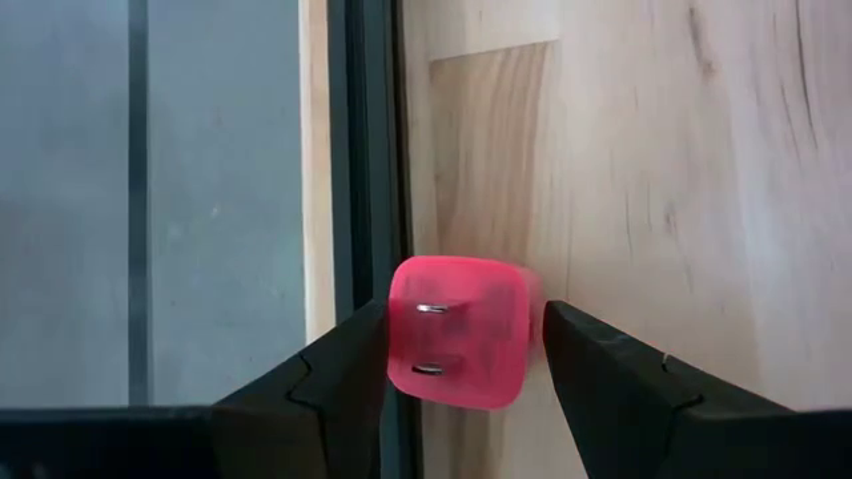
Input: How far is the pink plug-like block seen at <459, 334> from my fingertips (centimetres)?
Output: Approx. 2 cm.
